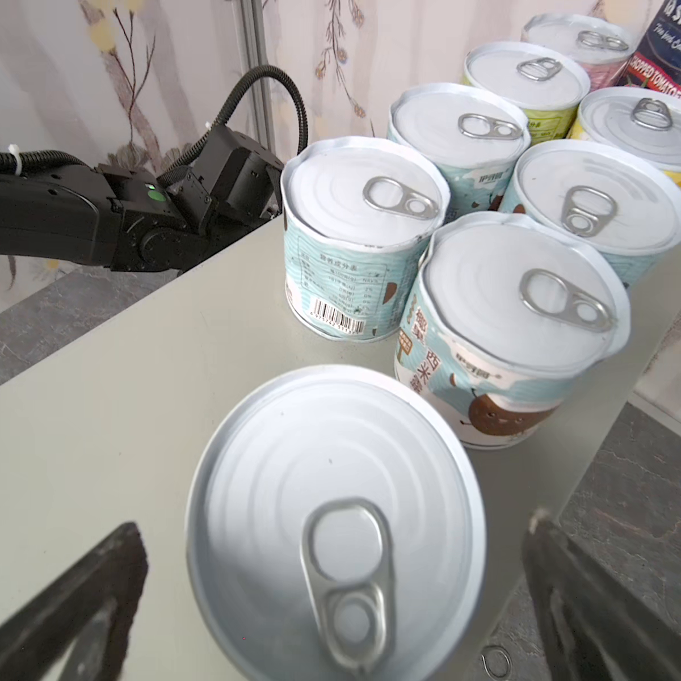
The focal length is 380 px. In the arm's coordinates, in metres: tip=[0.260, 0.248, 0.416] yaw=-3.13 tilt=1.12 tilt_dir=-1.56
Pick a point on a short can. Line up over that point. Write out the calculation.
Short can: at (585, 188)
Spot straight below the gripper: (329, 545)
Error right in the picture ≈ 0.117 m
Error up in the picture ≈ 0.136 m
Picture right, in the arm's axes = (cos(yaw), sin(yaw)) = (cos(-3.13), sin(-3.13)) = (-1.000, -0.012)
Picture up, in the arm's axes = (-sin(yaw), cos(yaw)) = (0.012, -1.000)
Move = error right × picture right + error up × picture up = 0.117 × (-1.000, -0.012) + 0.136 × (0.012, -1.000) = (-0.115, -0.137) m
New position = tip + move = (0.260, 0.248) + (-0.115, -0.137) = (0.145, 0.111) m
Length of the move = √((-0.115)² + (-0.137)²) = 0.179 m
Lined up already (within 0.02 m)? 0.179 ≥ 0.02, so no
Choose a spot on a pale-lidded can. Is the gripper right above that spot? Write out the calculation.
Pale-lidded can: at (366, 194)
Spot straight below the gripper: (329, 545)
Error right in the picture ≈ 0.015 m
Error up in the picture ≈ 0.125 m
Picture right, in the arm's axes = (cos(yaw), sin(yaw)) = (cos(-3.13), sin(-3.13)) = (-1.000, -0.012)
Picture up, in the arm's axes = (-sin(yaw), cos(yaw)) = (0.012, -1.000)
Move = error right × picture right + error up × picture up = 0.015 × (-1.000, -0.012) + 0.125 × (0.012, -1.000) = (-0.013, -0.125) m
New position = tip + move = (0.260, 0.248) + (-0.013, -0.125) = (0.247, 0.123) m
Length of the move = √((-0.013)² + (-0.125)²) = 0.126 m
Lined up (within 0.02 m)? 0.126 ≥ 0.02, so no
